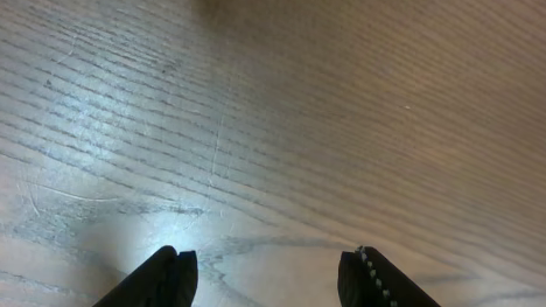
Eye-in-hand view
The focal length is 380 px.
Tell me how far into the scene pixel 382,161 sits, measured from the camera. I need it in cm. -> I'd estimate 23.1 cm.
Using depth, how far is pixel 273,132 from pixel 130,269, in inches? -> I get 4.7 in.
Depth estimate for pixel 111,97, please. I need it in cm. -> The camera is 18.2 cm from pixel 111,97.
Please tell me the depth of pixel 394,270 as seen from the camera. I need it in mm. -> The camera is 81 mm from pixel 394,270.
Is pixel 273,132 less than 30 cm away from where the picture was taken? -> yep
